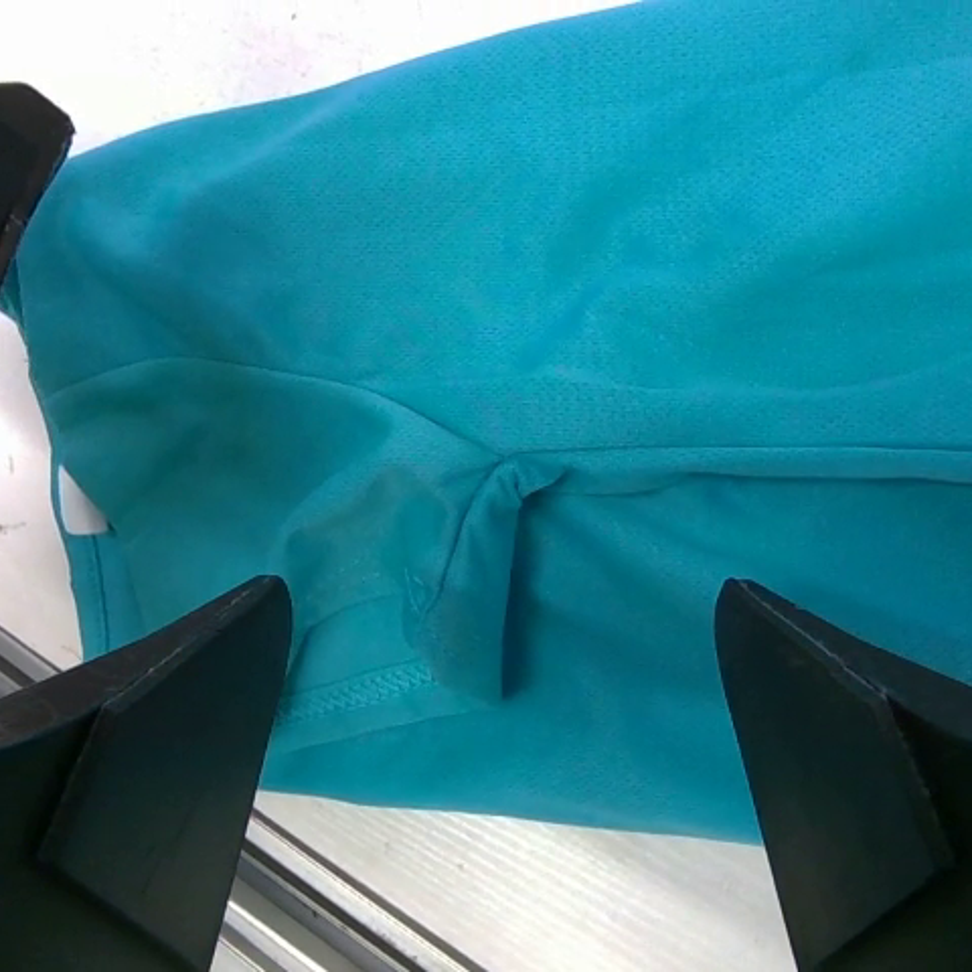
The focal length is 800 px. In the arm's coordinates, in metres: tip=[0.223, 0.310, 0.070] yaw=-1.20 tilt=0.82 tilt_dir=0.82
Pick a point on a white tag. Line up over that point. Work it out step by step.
White tag: pixel (82, 517)
Where the gripper would land: (589, 525)
Offset right in the image ≈ -0.178 m
Offset up in the image ≈ -0.011 m
Image right, in the arm's axes = (cos(yaw), sin(yaw)) = (cos(-1.20), sin(-1.20)) = (0.362, -0.932)
Image up, in the arm's axes = (-sin(yaw), cos(yaw)) = (0.932, 0.362)
Move = offset right · image right + offset up · image up = -0.178 · (0.362, -0.932) + (-0.011) · (0.932, 0.362) = (-0.075, 0.162) m
Target = tip + move = (0.223, 0.310) + (-0.075, 0.162) = (0.148, 0.472) m
Length of the move = √((-0.075)² + 0.162²) = 0.179 m
Lined up before moving (within 0.02 m)? 0.179 ≥ 0.02, so no
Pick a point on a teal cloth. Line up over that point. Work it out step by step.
Teal cloth: pixel (531, 335)
Where the gripper would land: (589, 525)
Offset right in the image ≈ -0.016 m
Offset up in the image ≈ 0.048 m
Image right, in the arm's axes = (cos(yaw), sin(yaw)) = (cos(-1.20), sin(-1.20)) = (0.362, -0.932)
Image up, in the arm's axes = (-sin(yaw), cos(yaw)) = (0.932, 0.362)
Move = offset right · image right + offset up · image up = -0.016 · (0.362, -0.932) + 0.048 · (0.932, 0.362) = (0.039, 0.032) m
Target = tip + move = (0.223, 0.310) + (0.039, 0.032) = (0.262, 0.342) m
Length of the move = √(0.039² + 0.032²) = 0.050 m
Lined up before moving (within 0.02 m)? 0.050 ≥ 0.02, so no
